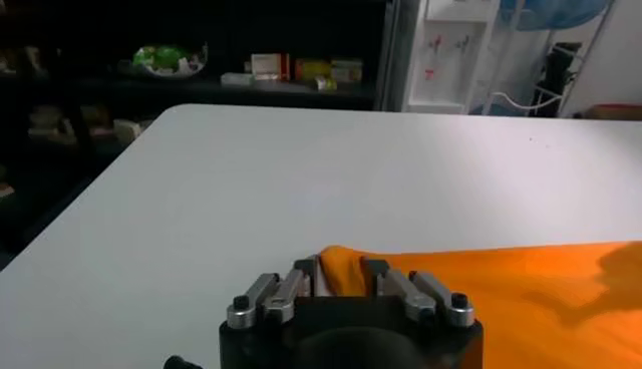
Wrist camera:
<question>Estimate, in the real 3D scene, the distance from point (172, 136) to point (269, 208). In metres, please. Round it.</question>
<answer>~0.18 metres</answer>
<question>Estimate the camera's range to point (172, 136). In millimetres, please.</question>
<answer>I'd say 377 millimetres.</answer>
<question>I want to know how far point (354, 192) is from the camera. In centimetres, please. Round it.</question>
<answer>Depth: 30 centimetres.</answer>
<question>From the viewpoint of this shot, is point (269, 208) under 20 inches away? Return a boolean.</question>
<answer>True</answer>
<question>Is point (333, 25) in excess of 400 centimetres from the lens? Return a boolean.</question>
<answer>False</answer>
